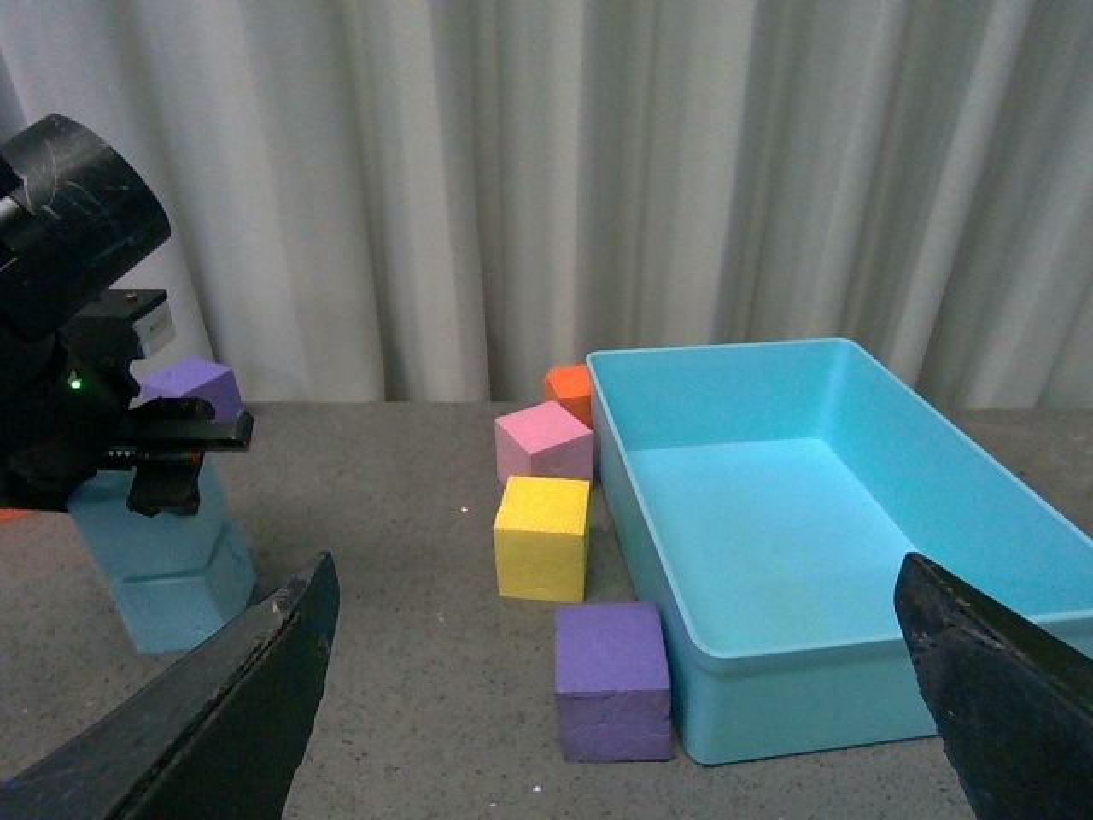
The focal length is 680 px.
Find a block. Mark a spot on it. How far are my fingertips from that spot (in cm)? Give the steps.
Where the fingertips would meet: pixel (600, 571), depth ≈ 10.0 cm
Block: pixel (612, 687), depth ≈ 33.9 cm
Forward = object depth − fingertip depth = 33.9 − 10.0 = 23.9 cm
Right of the fingertips ≈ 2.5 cm
Down from the fingertips ≈ 11.2 cm
Distance = √(forward² + right² + down²) = √(23.9² + 2.5² + 11.2²) = 26.5 cm
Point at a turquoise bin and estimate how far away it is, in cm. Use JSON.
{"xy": [776, 474], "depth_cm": 59.2}
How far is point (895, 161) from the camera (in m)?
0.616
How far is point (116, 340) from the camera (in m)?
0.321
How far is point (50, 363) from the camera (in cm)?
28.6
